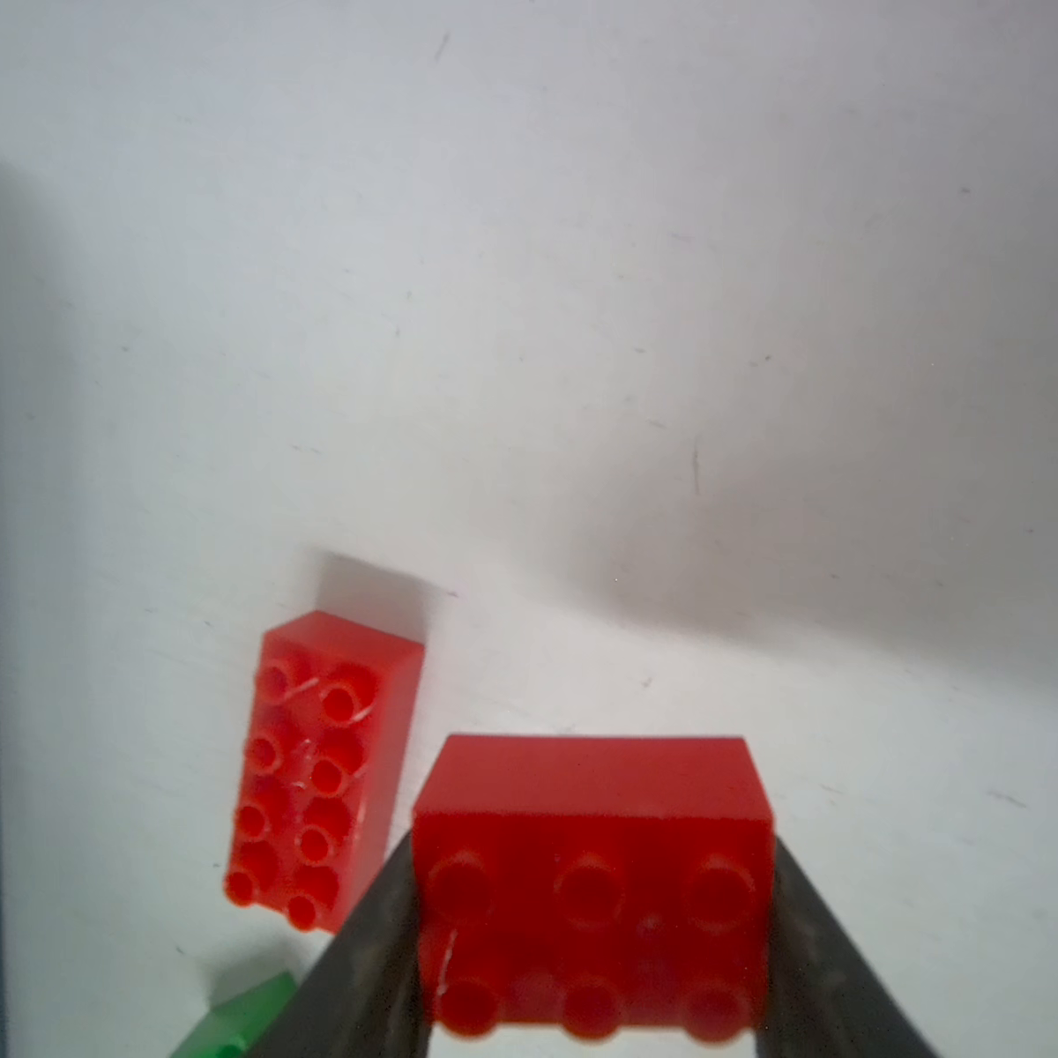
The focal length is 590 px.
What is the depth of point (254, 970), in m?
0.166
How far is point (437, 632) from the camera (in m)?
0.146
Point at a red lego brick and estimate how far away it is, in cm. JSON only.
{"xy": [591, 850], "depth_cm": 7.1}
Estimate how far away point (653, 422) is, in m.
0.133
